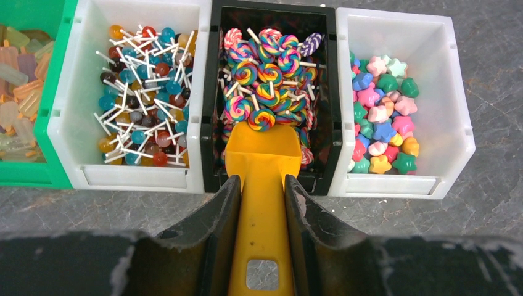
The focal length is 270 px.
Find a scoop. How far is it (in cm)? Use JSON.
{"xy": [264, 169], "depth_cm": 14.6}
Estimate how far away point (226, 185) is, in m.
0.13
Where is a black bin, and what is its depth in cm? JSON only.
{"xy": [296, 20], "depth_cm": 26.1}
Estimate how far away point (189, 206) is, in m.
0.28
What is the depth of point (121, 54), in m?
0.27
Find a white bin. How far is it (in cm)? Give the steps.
Location: (75, 132)
Opposite edges: (56, 90), (202, 97)
Apparent span = √((202 - 56)² + (97 - 90)²) = 146 px
Actual span ≈ 12.0 cm
Depth = focal length · actual span / apparent span = 270 · 12.0 / 146 = 22.2 cm
